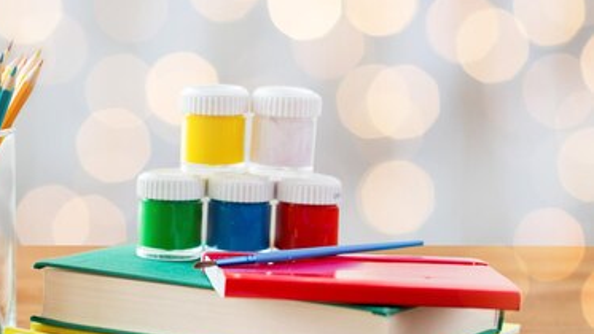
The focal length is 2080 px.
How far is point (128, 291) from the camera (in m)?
1.13
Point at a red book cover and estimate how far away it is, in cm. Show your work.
Location: (370, 282)
Endpoints: (207, 275), (519, 291)
Apparent size = √((519 - 207)² + (291 - 275)²) = 312 px
True size ≈ 16.1 cm
Depth = focal length × true size / apparent size = 2080 × 16.1 / 312 = 107.3 cm
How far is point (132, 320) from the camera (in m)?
1.13
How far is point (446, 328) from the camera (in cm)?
110.3
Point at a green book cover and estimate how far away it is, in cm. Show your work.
Location: (155, 271)
Endpoints: (37, 261), (403, 309)
Apparent size = √((403 - 37)² + (309 - 261)²) = 369 px
True size ≈ 20.3 cm
Depth = focal length × true size / apparent size = 2080 × 20.3 / 369 = 114.4 cm
